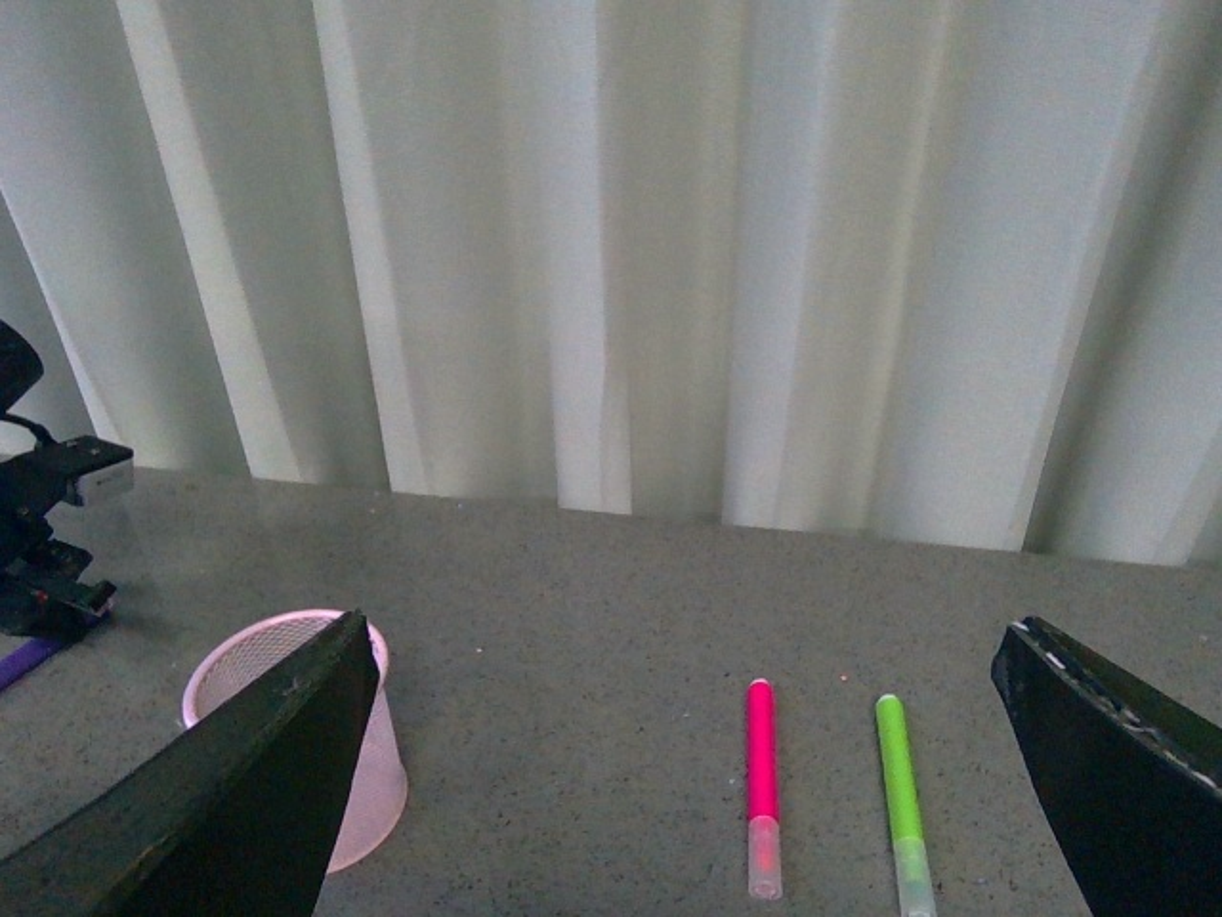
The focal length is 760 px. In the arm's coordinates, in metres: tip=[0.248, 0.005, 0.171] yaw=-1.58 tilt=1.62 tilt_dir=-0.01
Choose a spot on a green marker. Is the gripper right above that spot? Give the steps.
Green marker: pixel (913, 883)
Spot straight below the gripper: below the image
Offset right in the image ≈ 0.126 m
Offset up in the image ≈ 0.148 m
Image right, in the arm's axes = (cos(yaw), sin(yaw)) = (cos(-1.58), sin(-1.58)) = (-0.009, -1.000)
Image up, in the arm's axes = (-sin(yaw), cos(yaw)) = (1.000, -0.009)
Move = offset right × image right + offset up × image up = 0.126 × (-0.009, -1.000) + 0.148 × (1.000, -0.009) = (0.147, -0.127) m
New position = tip + move = (0.248, 0.005) + (0.147, -0.127) = (0.395, -0.122) m
Distance to move = √(0.147² + (-0.127)²) = 0.194 m
Lined up (within 0.02 m)? 0.194 ≥ 0.02, so no
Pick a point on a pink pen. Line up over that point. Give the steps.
Pink pen: pixel (760, 734)
Spot straight below the gripper: below the image
Offset right in the image ≈ 0.068 m
Offset up in the image ≈ 0.238 m
Image right, in the arm's axes = (cos(yaw), sin(yaw)) = (cos(-1.58), sin(-1.58)) = (-0.009, -1.000)
Image up, in the arm's axes = (-sin(yaw), cos(yaw)) = (1.000, -0.009)
Move = offset right × image right + offset up × image up = 0.068 × (-0.009, -1.000) + 0.238 × (1.000, -0.009) = (0.237, -0.070) m
New position = tip + move = (0.248, 0.005) + (0.237, -0.070) = (0.485, -0.065) m
Distance to move = √(0.237² + (-0.070)²) = 0.247 m
Lined up already (within 0.02 m)? 0.247 ≥ 0.02, so no
